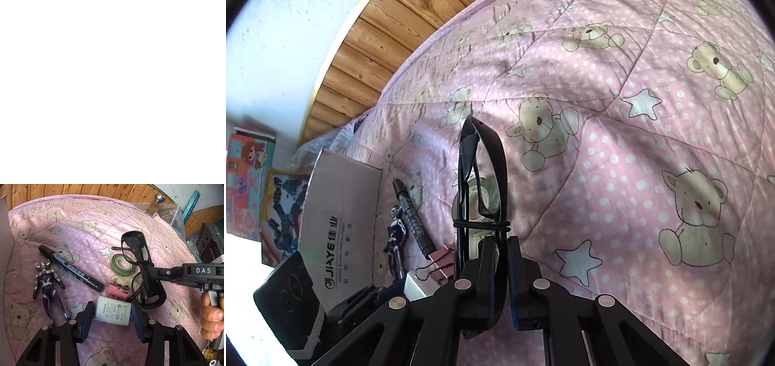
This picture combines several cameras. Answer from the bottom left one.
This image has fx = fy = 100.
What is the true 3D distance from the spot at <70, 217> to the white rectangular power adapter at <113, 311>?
Around 26.3 cm
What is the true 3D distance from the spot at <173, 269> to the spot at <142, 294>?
Around 6.4 cm
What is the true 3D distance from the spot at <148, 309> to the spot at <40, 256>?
Around 20.9 cm
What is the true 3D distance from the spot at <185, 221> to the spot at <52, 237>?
Around 114.0 cm
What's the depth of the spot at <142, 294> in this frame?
Around 14.1 cm
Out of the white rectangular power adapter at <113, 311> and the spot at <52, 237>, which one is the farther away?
The spot at <52, 237>
